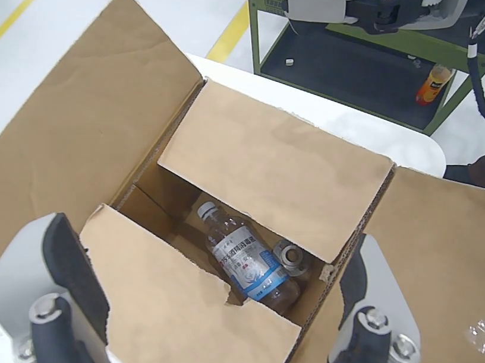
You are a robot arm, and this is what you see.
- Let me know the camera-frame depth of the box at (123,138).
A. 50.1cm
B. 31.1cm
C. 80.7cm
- B. 31.1cm
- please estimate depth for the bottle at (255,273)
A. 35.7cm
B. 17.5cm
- A. 35.7cm
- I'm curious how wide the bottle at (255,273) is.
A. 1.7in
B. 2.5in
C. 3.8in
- B. 2.5in
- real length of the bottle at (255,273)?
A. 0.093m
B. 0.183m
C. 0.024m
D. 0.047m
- B. 0.183m
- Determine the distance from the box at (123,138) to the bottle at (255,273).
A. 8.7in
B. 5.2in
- A. 8.7in
